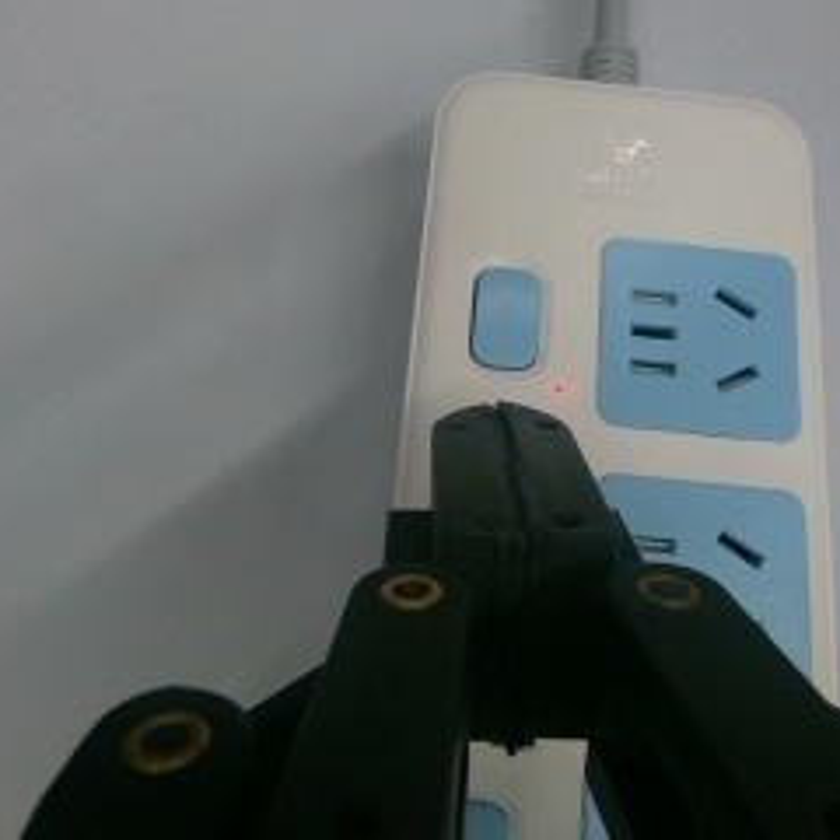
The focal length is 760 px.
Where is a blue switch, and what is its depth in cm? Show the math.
Position in the image: (505, 316)
Edge pixels: (505, 271), (505, 369)
Size in the image = 369 - 271 = 98 px
Actual size ≈ 1.7 cm
Depth = focal length × actual size / size in the image = 760 × 1.7 / 98 = 13.2 cm
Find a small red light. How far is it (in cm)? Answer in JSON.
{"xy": [558, 386], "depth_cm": 12.4}
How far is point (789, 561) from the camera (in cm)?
11.8
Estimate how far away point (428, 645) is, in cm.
6.4
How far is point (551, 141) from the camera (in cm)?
13.7
